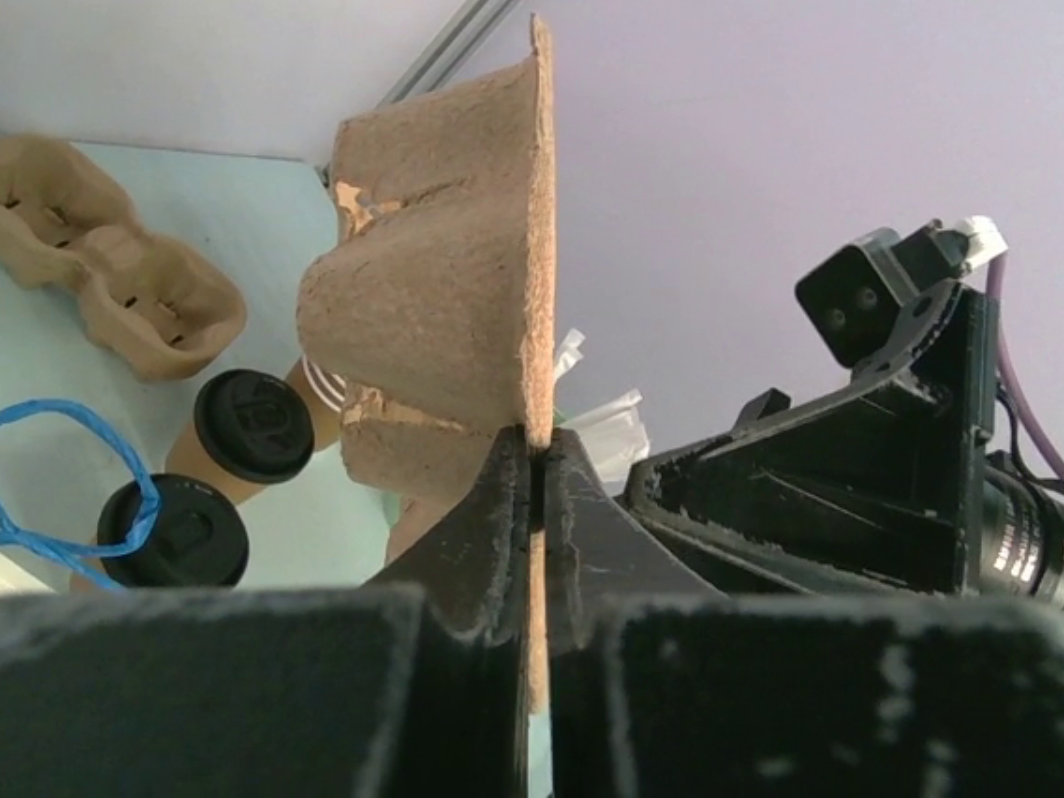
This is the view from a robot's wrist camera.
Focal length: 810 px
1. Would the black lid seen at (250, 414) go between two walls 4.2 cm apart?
no
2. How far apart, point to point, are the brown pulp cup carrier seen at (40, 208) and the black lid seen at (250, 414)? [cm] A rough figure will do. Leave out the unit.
25
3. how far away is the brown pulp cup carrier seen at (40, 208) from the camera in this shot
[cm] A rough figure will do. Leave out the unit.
62
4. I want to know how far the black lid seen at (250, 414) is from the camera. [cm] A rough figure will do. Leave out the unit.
56
